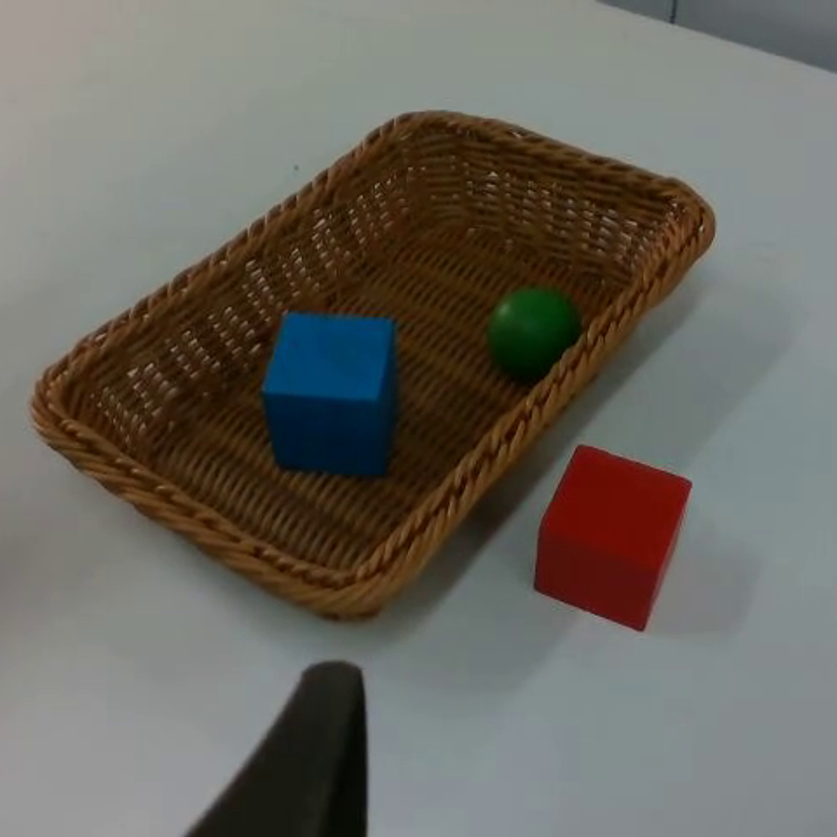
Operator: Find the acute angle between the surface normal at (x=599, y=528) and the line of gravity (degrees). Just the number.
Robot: 3
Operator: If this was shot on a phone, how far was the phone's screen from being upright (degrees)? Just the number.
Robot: 48
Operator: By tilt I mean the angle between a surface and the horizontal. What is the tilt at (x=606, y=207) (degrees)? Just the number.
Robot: 74
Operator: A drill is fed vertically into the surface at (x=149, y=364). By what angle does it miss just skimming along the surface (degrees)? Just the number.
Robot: 17
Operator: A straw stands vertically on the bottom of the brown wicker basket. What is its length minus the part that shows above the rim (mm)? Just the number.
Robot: 52
